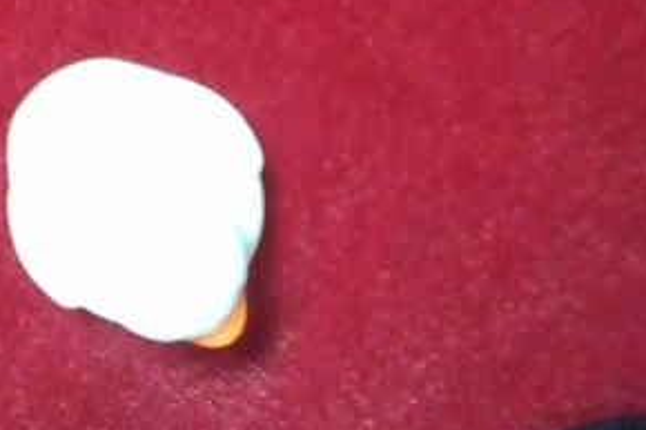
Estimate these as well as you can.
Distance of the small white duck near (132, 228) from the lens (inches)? approx. 8.7in
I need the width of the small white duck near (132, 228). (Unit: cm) approx. 4.6cm
